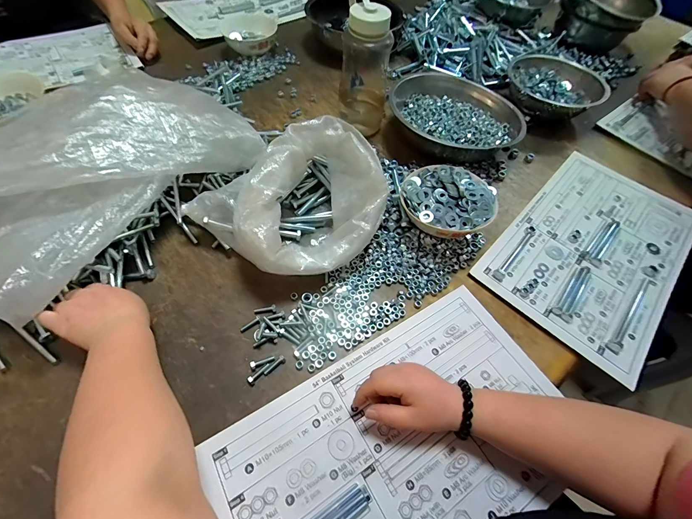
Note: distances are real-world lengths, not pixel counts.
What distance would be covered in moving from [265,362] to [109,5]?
0.935 meters

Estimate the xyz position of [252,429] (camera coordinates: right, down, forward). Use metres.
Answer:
(-0.104, 0.190, 0.338)

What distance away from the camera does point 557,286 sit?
1.505 ft

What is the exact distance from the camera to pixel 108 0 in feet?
2.383

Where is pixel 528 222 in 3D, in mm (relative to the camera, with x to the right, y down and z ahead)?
(314, -65, 524)

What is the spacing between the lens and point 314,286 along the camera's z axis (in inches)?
17.12

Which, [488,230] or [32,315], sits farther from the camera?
[488,230]

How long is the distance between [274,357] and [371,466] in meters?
0.163

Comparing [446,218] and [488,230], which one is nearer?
[446,218]

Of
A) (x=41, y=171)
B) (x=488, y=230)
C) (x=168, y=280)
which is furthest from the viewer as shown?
(x=488, y=230)

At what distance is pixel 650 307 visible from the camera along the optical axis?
1.472 ft

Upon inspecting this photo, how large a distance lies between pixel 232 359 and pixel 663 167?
36.07 inches

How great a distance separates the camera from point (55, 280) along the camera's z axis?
33.0 centimetres

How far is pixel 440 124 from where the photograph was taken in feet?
1.972

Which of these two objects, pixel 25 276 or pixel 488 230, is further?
pixel 488 230

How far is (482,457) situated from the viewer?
335 millimetres

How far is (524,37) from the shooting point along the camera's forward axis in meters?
0.874

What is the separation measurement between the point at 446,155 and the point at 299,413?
19.24 inches

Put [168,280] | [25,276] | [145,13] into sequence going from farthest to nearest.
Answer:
1. [145,13]
2. [168,280]
3. [25,276]

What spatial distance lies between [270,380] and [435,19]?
1.031m

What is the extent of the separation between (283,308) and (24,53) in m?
0.908

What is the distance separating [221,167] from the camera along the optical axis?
48.0 centimetres

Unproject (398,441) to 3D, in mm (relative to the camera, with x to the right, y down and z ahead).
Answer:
(59, 204, 341)
